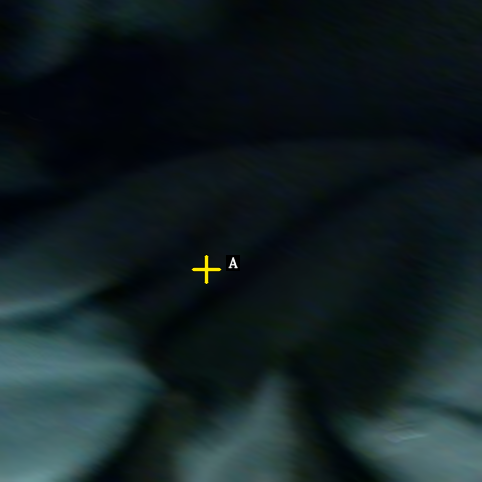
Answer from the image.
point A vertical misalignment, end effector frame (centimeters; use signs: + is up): +2
